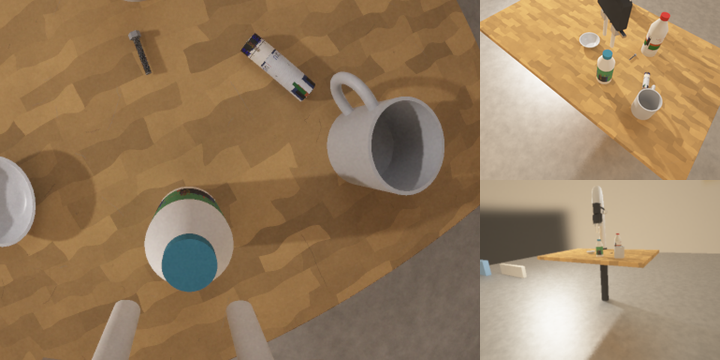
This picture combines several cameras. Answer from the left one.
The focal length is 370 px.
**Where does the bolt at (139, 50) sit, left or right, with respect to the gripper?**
Left, I think.

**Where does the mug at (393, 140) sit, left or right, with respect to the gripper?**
Right, I think.

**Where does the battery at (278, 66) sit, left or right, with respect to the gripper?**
Right, I think.

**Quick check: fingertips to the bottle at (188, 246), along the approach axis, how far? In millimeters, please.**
Estimated 50 mm.

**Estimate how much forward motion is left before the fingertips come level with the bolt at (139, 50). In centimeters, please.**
Approx. 18.0 cm.

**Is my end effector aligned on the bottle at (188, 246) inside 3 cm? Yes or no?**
yes

